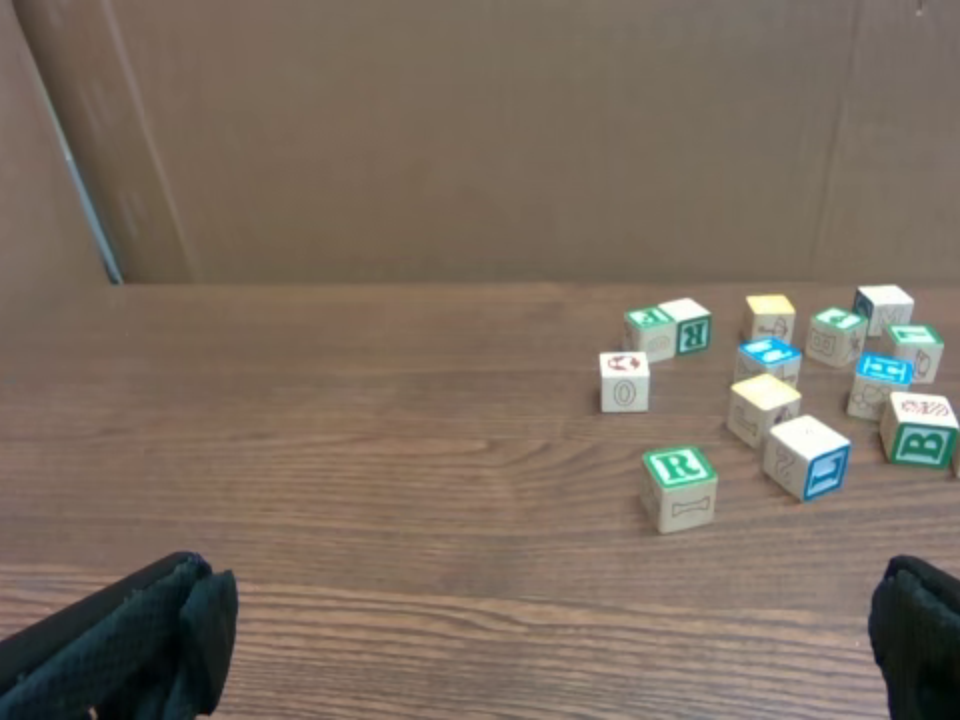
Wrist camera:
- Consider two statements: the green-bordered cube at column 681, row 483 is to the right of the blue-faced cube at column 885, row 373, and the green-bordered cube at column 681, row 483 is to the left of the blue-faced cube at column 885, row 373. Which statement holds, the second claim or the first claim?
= the second claim
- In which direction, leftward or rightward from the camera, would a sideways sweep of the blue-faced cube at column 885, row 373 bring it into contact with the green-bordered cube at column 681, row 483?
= leftward
